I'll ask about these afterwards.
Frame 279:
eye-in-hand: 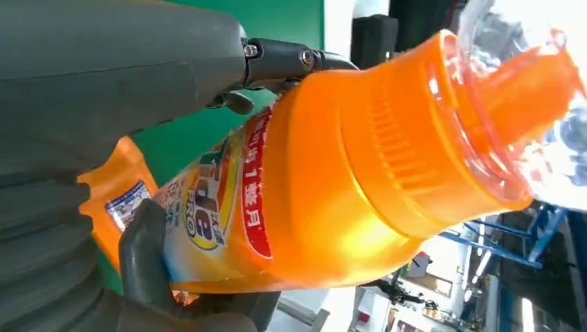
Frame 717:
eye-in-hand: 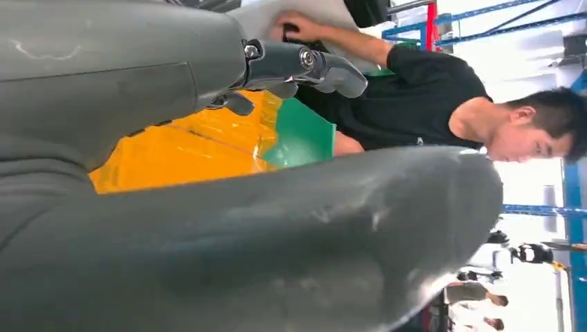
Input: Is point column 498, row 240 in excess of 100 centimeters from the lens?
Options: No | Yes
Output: Yes
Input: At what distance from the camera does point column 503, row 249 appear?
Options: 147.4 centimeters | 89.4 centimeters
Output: 147.4 centimeters
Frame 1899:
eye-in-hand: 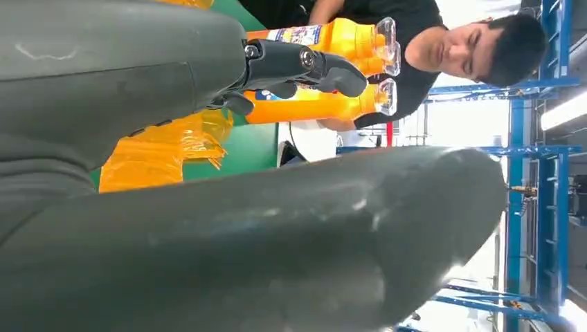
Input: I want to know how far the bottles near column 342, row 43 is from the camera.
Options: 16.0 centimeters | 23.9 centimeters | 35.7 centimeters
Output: 35.7 centimeters
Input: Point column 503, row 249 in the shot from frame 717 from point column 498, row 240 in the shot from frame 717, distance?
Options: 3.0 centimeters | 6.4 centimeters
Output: 6.4 centimeters
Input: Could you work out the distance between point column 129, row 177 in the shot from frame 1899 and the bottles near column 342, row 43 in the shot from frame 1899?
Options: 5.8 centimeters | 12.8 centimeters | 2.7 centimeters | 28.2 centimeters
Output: 28.2 centimeters
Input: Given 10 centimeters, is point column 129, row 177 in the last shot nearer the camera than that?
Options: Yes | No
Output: No
